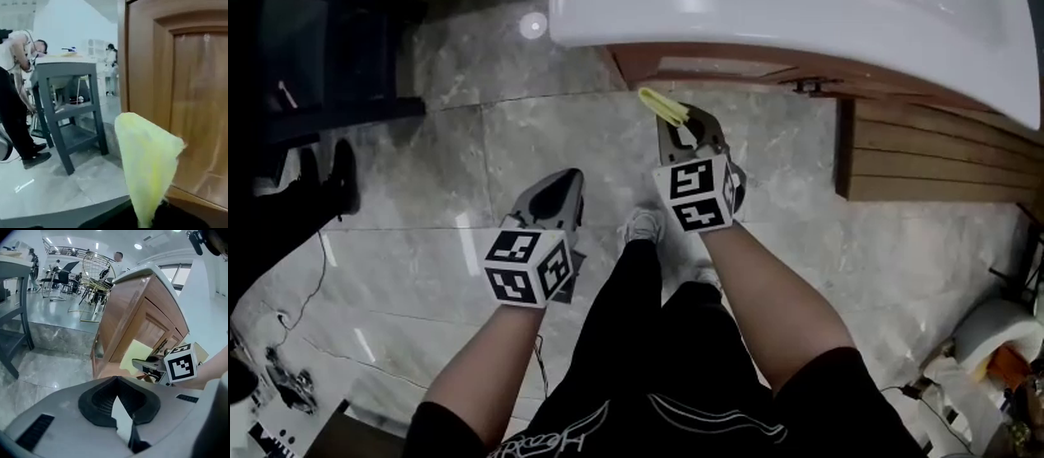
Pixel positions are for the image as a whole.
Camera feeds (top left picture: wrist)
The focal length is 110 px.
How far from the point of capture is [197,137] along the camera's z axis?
8.6cm

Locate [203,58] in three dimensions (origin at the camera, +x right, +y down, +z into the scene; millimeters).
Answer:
(69, -51, 72)

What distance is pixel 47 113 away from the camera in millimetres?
685

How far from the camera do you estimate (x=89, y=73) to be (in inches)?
32.17

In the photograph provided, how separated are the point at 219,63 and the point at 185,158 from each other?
0.099 m

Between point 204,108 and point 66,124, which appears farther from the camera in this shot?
point 66,124

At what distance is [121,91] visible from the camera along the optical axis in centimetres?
14.2

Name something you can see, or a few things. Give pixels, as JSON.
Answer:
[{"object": "thin yellow cloth", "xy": [146, 162]}]

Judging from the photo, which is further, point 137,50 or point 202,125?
point 137,50

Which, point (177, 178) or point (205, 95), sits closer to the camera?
point (205, 95)

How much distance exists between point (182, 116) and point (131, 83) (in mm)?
68

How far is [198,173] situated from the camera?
0.088 m

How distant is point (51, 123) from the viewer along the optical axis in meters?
0.706

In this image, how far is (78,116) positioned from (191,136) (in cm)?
130.6

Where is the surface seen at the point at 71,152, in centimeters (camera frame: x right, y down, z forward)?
(-31.5, 26.4, 80.1)

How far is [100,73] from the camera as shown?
12.371 feet

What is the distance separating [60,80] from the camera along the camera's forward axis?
0.848m

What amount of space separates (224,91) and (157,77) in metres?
0.063
